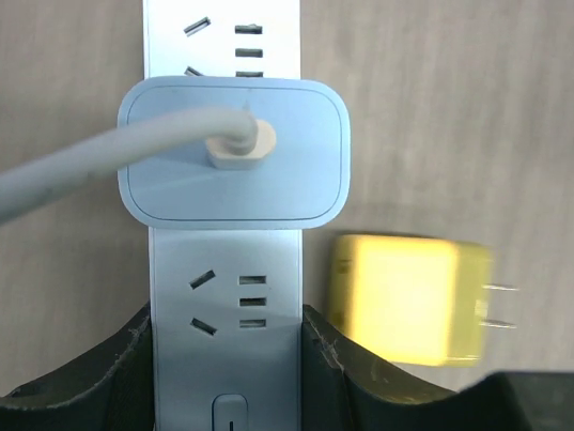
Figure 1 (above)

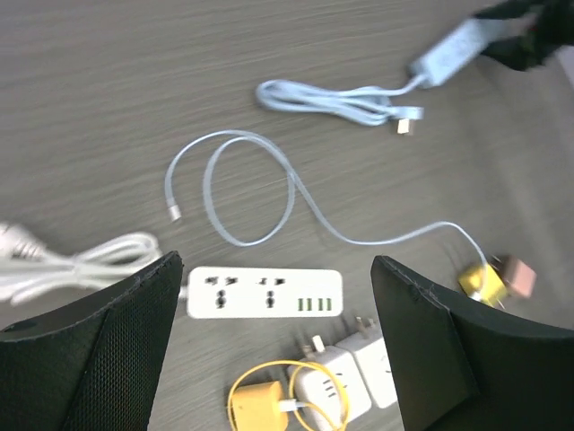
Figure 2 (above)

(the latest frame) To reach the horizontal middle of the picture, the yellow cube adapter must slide left.
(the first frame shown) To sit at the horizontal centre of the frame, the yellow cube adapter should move left.
